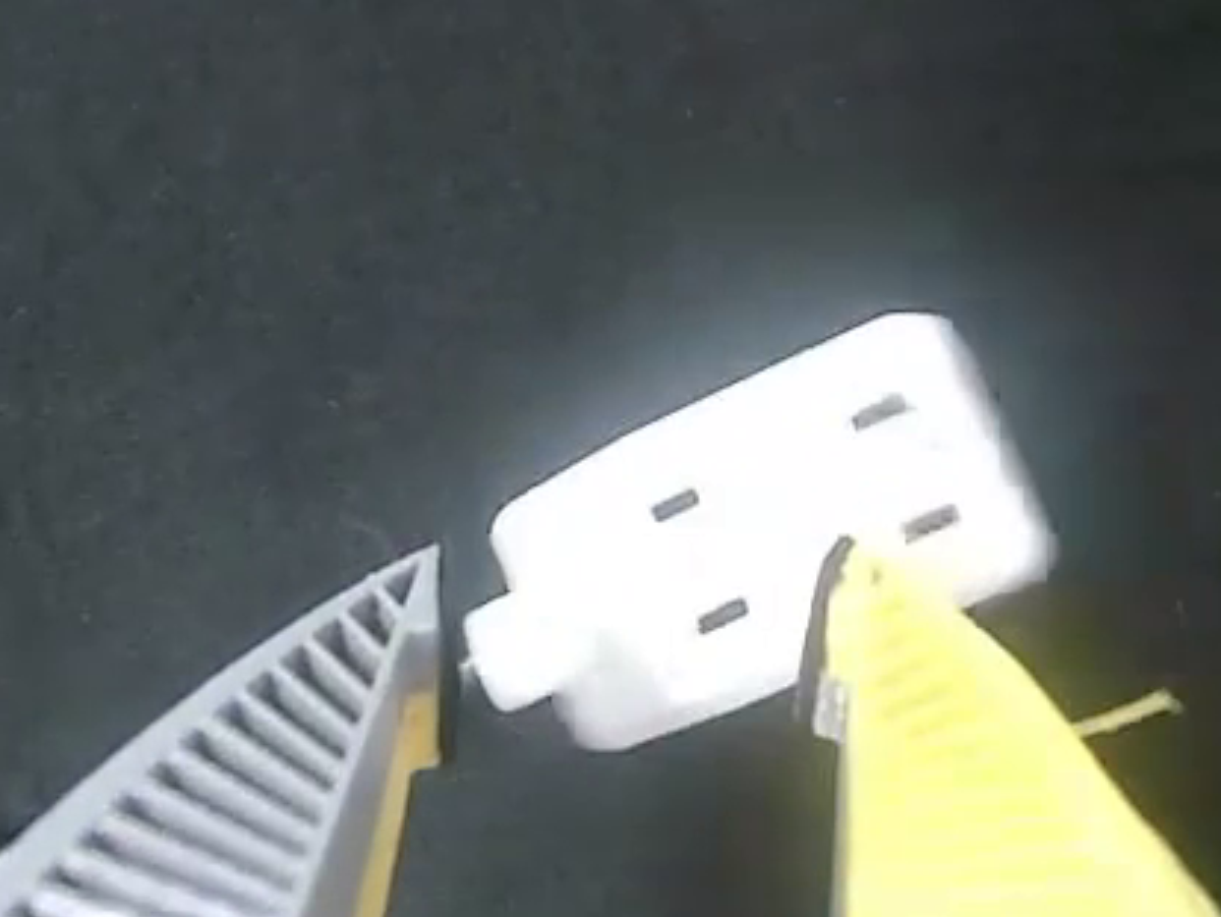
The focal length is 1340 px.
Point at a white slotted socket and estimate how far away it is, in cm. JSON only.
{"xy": [659, 561], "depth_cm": 14.1}
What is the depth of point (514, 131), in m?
0.170
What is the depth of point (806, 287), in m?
0.161
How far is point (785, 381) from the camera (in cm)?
14.4
